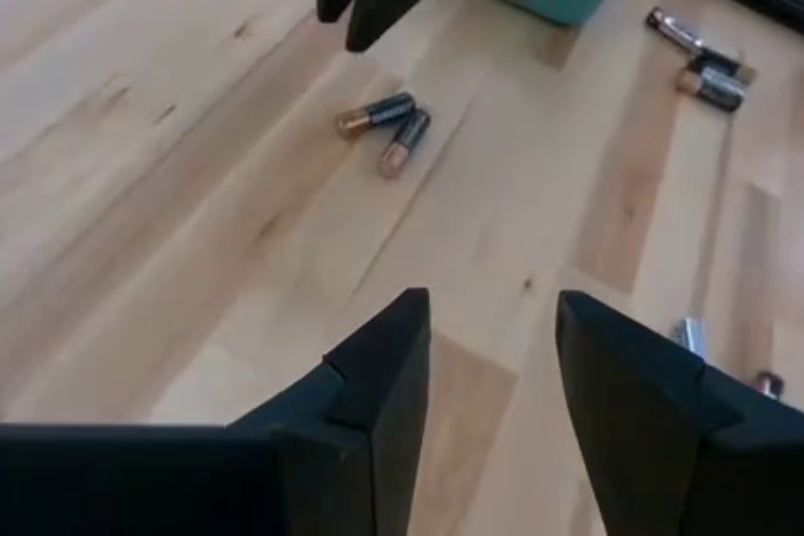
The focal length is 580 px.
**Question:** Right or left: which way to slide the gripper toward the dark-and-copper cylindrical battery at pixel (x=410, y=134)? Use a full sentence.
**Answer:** Relative to the gripper, the dark-and-copper cylindrical battery at pixel (x=410, y=134) is on the left.

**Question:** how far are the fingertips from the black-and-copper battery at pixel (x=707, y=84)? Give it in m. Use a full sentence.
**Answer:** The gap between the jaw tips and the black-and-copper battery at pixel (x=707, y=84) is about 0.40m.

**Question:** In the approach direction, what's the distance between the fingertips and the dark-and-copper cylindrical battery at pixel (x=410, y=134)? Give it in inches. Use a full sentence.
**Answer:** The remaining forward travel before the fingers are even with the dark-and-copper cylindrical battery at pixel (x=410, y=134) is 9in.

